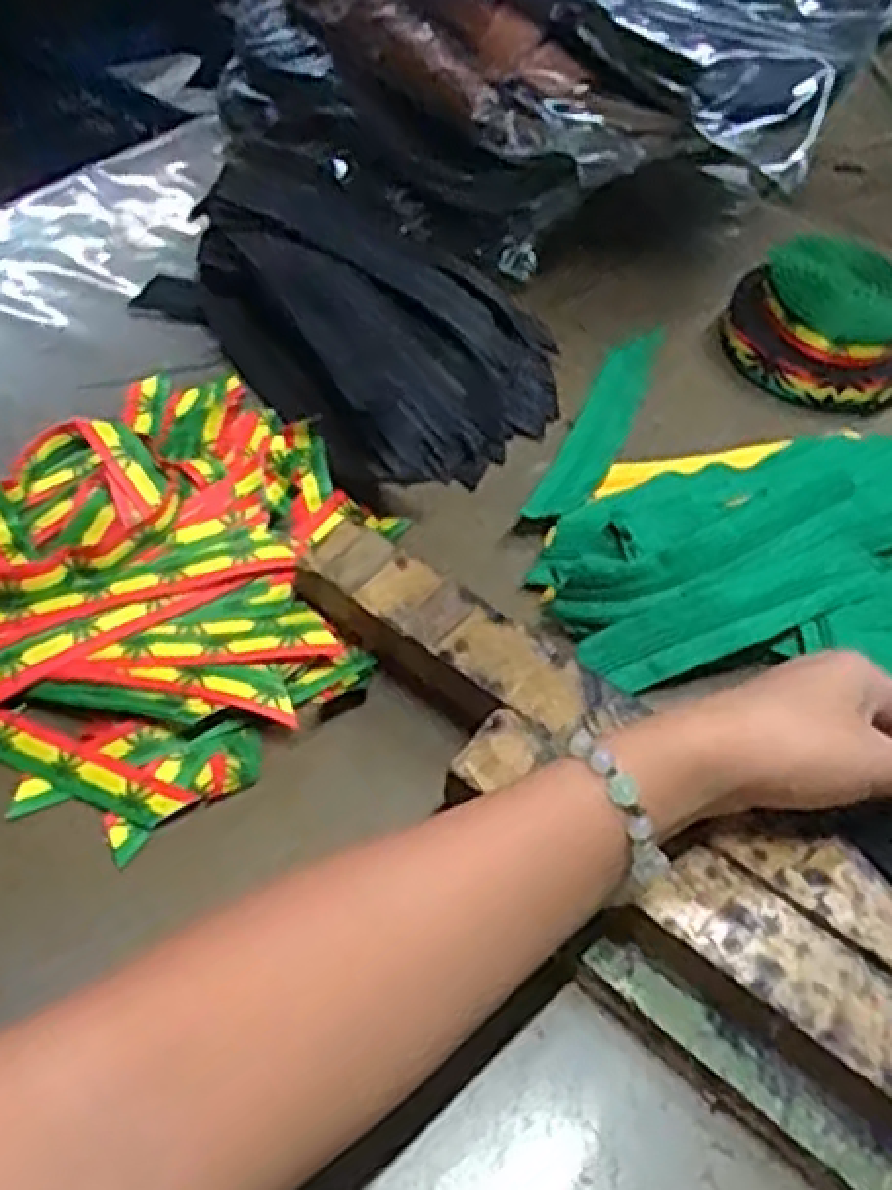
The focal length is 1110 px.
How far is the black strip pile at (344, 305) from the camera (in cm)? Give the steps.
Endpoints: (219, 172), (541, 438)
Actual span ≈ 23.7 cm
Apparent span = √((541 - 219)² + (438 - 172)²) = 418 px
Distance = focal length × actual span / apparent span = 1110 × 23.7 / 418 = 62.9 cm
